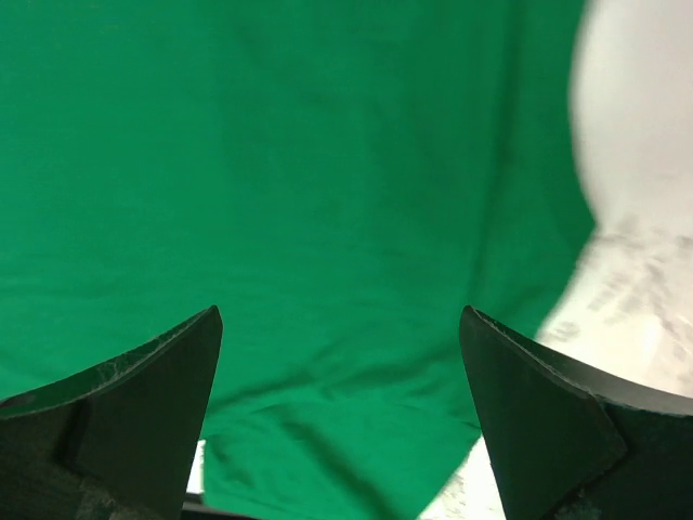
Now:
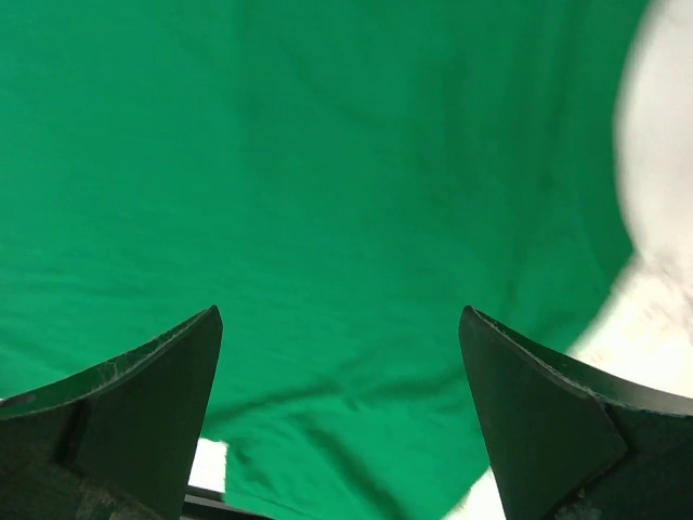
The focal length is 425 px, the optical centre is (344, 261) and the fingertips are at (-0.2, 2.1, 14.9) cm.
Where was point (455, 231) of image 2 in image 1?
[421, 212]
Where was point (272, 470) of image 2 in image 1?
[251, 467]
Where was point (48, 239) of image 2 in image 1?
[12, 242]
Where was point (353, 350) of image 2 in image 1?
[325, 338]
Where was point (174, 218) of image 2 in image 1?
[143, 214]
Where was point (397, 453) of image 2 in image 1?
[376, 441]
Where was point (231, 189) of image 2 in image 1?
[199, 182]
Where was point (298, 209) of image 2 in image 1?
[268, 199]
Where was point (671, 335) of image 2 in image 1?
[635, 303]
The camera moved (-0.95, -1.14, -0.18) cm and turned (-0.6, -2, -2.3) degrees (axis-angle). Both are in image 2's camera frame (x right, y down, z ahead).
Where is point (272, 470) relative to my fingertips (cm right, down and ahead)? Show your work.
In image 1: (251, 467)
Lens distortion: small
Without the rotation = (251, 467) rotated by (0.6, 2, 2.3) degrees = (259, 457)
Shift in x = 259 − 272 = -13 px
Pixels from centre = 259 − 344 = -85 px
Depth = (focal length × move right − pixels from centre × move ahead) ÷ shift = (425 × (-0.95) − (-85) × (-0.18)) ÷ (-13) = (-403.75 − 15.3) ÷ (-13) = -419.05 ÷ (-13) = 32.2 cm
Right of the camera ≈ -5.5 cm
Down from the camera ≈ 16.0 cm
From the fingertips = (right, down, depth) − fingertips = (-5.5, 16.0, 32.2) − (-0.2, 2.1, 14.9) = (-5.3, 13.9, 17.3) cm
Between the fingers? no
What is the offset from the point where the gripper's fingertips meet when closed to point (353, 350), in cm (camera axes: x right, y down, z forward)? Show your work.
In image 1: (325, 338)
Lens distortion: small
Without the rotation = (325, 338) rotated by (0.6, 2, 2.3) degrees = (337, 333)
Shift in y = 333 − 350 = -17 px
Pixels from centre = 333 − 261 = 72 px
Depth = (focal length × move down − pixels from centre × move ahead) ÷ shift = (425 × (-1.14) − 72 × (-0.18)) ÷ (-17) = (-484.5 − (-12.96)) ÷ (-17) = -471.54 ÷ (-17) = 27.7 cm
Right of the camera = (x − centre x) × depth ÷ focal length = (353 − 344) × 27.7 ÷ 425 = 0.6 cm
Down from the camera = (y − centre y) × depth ÷ focal length = (350 − 261) × 27.7 ÷ 425 = 5.8 cm
From the fingertips = (right, down, depth) − fingertips = (0.6, 5.8, 27.7) − (-0.2, 2.1, 14.9) = (0.8, 3.7, 12.8) cm
Between the fingers? no
